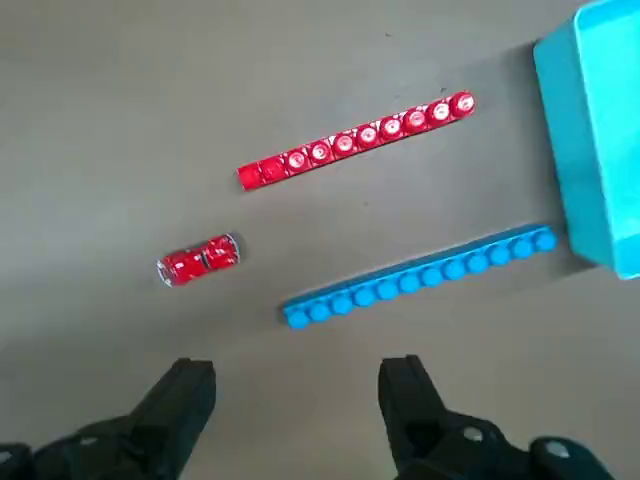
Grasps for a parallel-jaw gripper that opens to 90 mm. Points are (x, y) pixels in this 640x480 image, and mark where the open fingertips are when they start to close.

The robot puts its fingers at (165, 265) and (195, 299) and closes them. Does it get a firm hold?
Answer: No

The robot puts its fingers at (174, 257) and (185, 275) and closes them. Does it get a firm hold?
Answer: No

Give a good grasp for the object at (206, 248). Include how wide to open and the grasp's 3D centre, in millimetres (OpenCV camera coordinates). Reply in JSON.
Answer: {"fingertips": [[190, 239], [207, 278]], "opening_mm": 60, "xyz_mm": [-175, 22, 545]}

